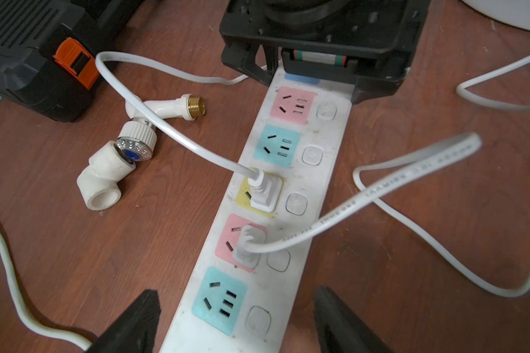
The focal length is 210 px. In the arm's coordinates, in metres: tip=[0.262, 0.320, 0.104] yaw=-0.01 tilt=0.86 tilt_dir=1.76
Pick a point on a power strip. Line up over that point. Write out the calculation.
Power strip: pixel (230, 322)
Where the gripper would land: (260, 292)
Gap right in the picture ~ -0.022 m
Gap up in the picture ~ -0.019 m
Picture right, in the arm's axes = (cos(yaw), sin(yaw)) = (cos(-0.01), sin(-0.01)) = (1.000, -0.010)
Picture up, in the arm's axes = (-sin(yaw), cos(yaw)) = (0.010, 1.000)
Move = gap right * picture right + gap up * picture up = -0.022 * (1.000, -0.010) + (-0.019) * (0.010, 1.000) = (-0.022, -0.019) m
Target = tip + move = (0.262, 0.320) + (-0.022, -0.019) = (0.240, 0.301) m
Distance to move = sqrt((-0.022)**2 + (-0.019)**2) = 0.029 m
Lined up before moving (within 0.02 m)? 0.029 >= 0.02, so no
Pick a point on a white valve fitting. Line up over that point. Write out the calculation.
White valve fitting: pixel (107, 168)
Where the gripper would land: (260, 292)
Gap right in the picture ~ -0.157 m
Gap up in the picture ~ 0.102 m
Picture right, in the arm's axes = (cos(yaw), sin(yaw)) = (cos(-0.01), sin(-0.01)) = (1.000, -0.010)
Picture up, in the arm's axes = (-sin(yaw), cos(yaw)) = (0.010, 1.000)
Move = gap right * picture right + gap up * picture up = -0.157 * (1.000, -0.010) + 0.102 * (0.010, 1.000) = (-0.156, 0.104) m
Target = tip + move = (0.262, 0.320) + (-0.156, 0.104) = (0.106, 0.424) m
Distance to move = sqrt((-0.156)**2 + 0.104**2) = 0.187 m
Lined up before moving (within 0.02 m)? 0.187 >= 0.02, so no
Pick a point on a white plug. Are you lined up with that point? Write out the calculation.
White plug: pixel (265, 179)
Where the gripper would land: (260, 292)
Gap right in the picture ~ 0.008 m
Gap up in the picture ~ 0.067 m
Picture right, in the arm's axes = (cos(yaw), sin(yaw)) = (cos(-0.01), sin(-0.01)) = (1.000, -0.010)
Picture up, in the arm's axes = (-sin(yaw), cos(yaw)) = (0.010, 1.000)
Move = gap right * picture right + gap up * picture up = 0.008 * (1.000, -0.010) + 0.067 * (0.010, 1.000) = (0.009, 0.067) m
Target = tip + move = (0.262, 0.320) + (0.009, 0.067) = (0.271, 0.387) m
Distance to move = sqrt(0.009**2 + 0.067**2) = 0.068 m
Lined up (within 0.02 m)? 0.068 >= 0.02, so no
